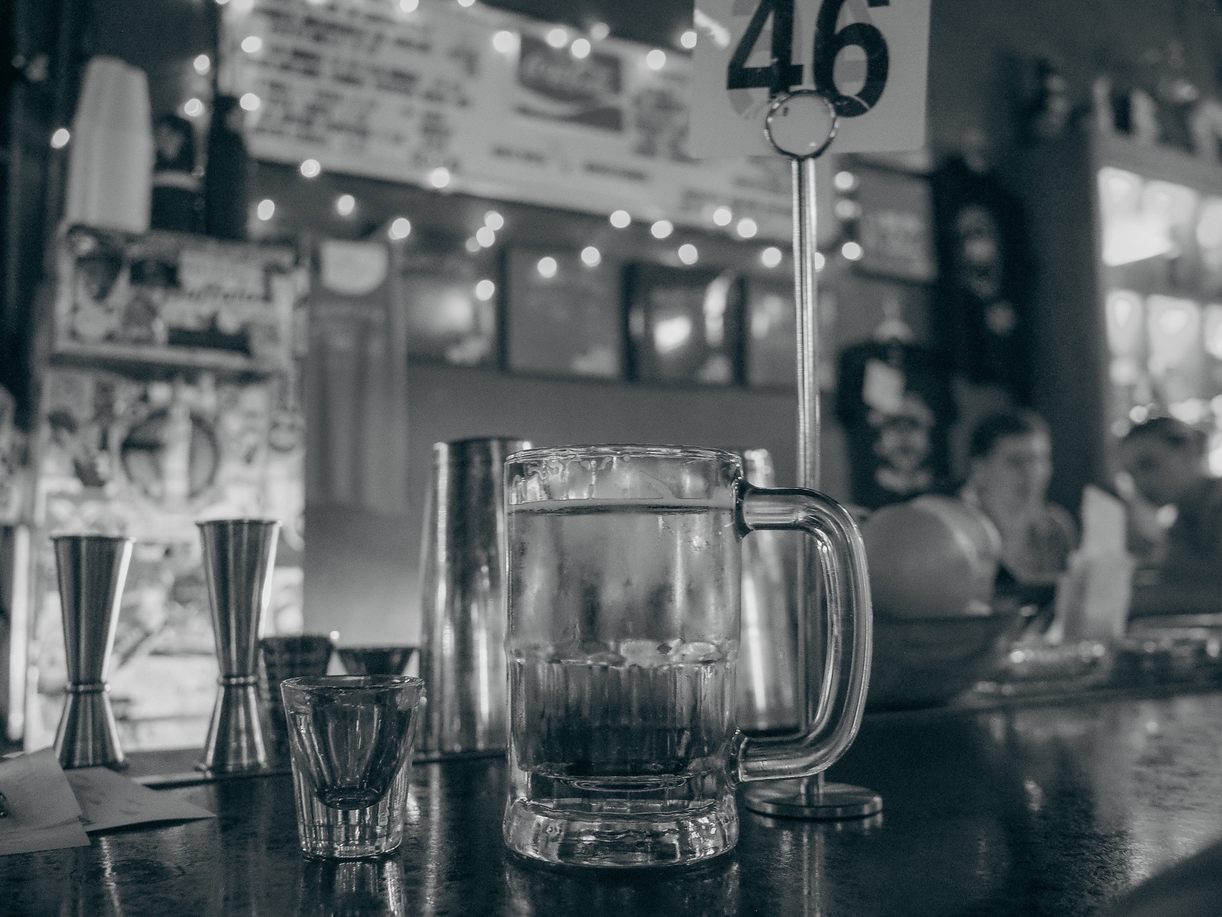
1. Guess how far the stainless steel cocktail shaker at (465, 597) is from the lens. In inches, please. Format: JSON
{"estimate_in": 30.1}
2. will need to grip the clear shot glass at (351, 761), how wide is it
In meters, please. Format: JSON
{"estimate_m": 0.042}
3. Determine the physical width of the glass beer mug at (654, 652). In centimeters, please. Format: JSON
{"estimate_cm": 12.7}
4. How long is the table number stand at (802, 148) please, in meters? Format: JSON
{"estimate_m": 0.307}
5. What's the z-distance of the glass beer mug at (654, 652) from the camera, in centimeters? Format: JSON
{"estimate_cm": 56.2}
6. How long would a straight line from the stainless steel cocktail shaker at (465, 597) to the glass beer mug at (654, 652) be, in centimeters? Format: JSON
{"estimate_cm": 22.0}
